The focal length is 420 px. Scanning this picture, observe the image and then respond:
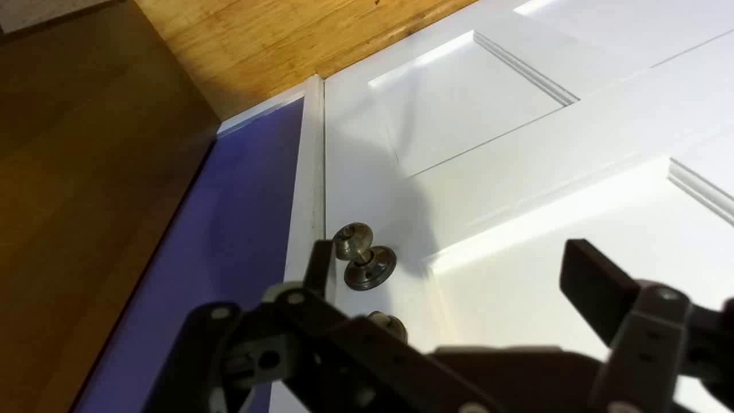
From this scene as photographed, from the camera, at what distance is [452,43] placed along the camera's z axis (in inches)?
41.41

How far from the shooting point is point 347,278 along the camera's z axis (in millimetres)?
513

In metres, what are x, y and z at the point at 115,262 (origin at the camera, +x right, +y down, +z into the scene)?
(-0.418, 0.090, 0.694)

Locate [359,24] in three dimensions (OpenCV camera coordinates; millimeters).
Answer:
(-29, -538, 1236)

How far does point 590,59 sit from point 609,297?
69.3 cm

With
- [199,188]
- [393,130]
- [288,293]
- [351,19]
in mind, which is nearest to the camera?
[288,293]

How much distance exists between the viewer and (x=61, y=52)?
773mm

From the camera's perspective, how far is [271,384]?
1.386 ft

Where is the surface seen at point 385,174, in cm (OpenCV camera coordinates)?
(2.6, -5.5, 69.5)

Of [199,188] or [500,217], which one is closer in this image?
[500,217]

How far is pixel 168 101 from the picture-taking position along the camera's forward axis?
3.541ft

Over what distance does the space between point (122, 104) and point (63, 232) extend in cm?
37.4

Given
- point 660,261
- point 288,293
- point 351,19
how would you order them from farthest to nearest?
point 351,19 > point 660,261 > point 288,293

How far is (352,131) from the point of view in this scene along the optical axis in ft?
2.943

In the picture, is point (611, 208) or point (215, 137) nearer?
point (611, 208)

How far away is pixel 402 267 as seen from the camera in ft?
1.642

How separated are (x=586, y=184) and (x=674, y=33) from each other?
1.215 feet

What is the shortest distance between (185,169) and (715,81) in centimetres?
101.4

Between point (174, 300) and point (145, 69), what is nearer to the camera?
point (174, 300)

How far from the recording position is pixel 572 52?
743 millimetres

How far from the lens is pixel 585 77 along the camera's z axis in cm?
65.7

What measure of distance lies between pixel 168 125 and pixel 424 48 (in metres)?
0.679

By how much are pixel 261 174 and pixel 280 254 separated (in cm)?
32.8
